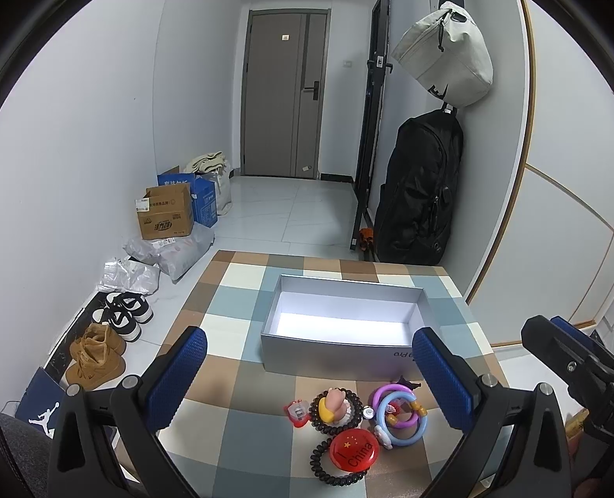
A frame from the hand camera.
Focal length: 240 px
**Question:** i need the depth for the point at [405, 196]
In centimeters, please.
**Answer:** Somewhere near 54 cm.

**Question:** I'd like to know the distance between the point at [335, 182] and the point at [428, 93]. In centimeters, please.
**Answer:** About 189 cm.

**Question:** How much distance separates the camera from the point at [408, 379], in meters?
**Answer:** Approximately 0.22 m.

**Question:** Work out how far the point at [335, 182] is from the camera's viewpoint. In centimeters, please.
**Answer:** Close to 254 cm.

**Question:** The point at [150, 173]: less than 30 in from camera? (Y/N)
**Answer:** N.

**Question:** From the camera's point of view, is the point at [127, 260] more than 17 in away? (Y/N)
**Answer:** Y.

